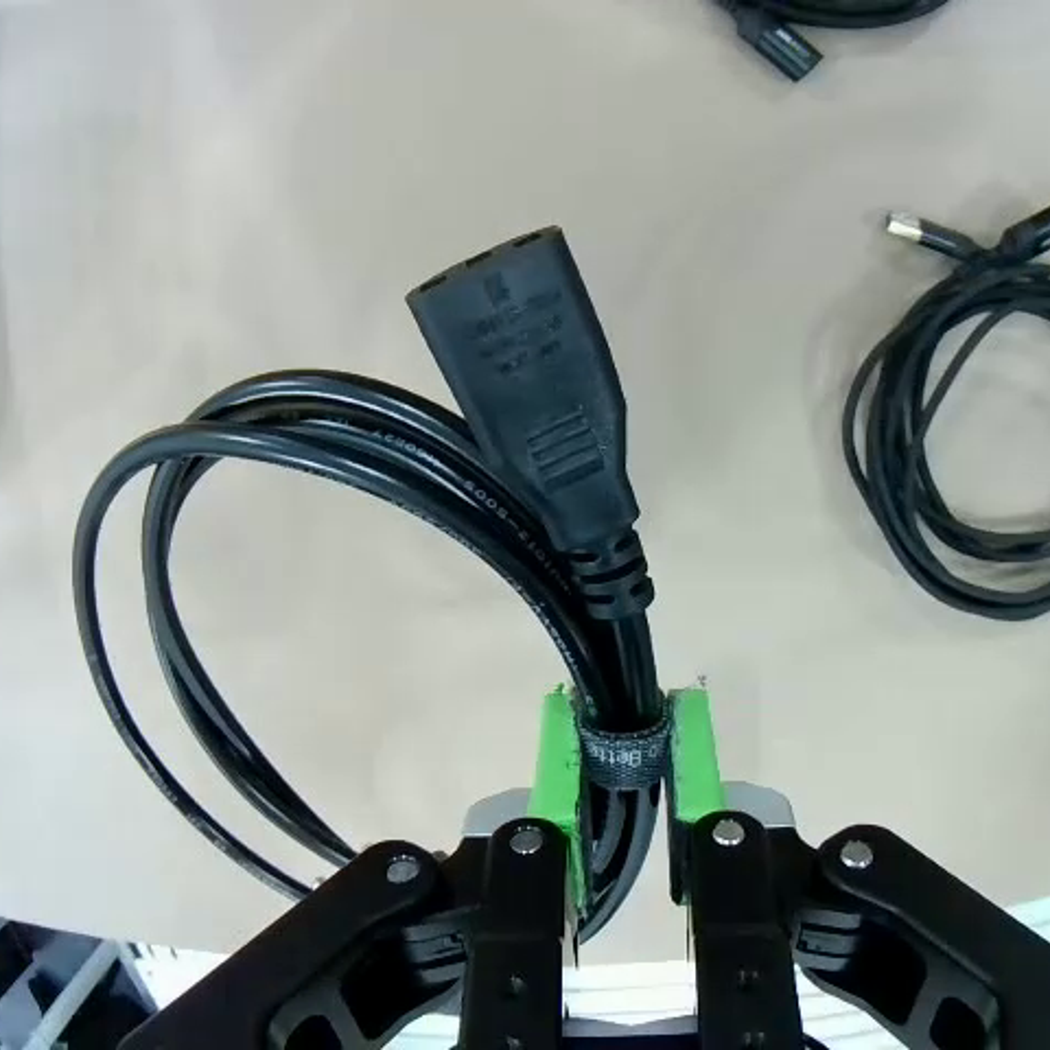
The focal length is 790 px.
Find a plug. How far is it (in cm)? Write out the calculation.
Position in the image: (508, 322)
Edge pixels: (489, 464), (624, 401)
Size in the image = sqrt((624 - 489)^2 + (464 - 401)^2) = 149 px
True size: about 2.0 cm
Distance from the camera = focal length * true size / size in the image = 790 * 2.0 / 149 = 10.6 cm
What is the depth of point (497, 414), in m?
0.10
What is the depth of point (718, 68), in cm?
26.0
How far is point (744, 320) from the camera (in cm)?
28.3
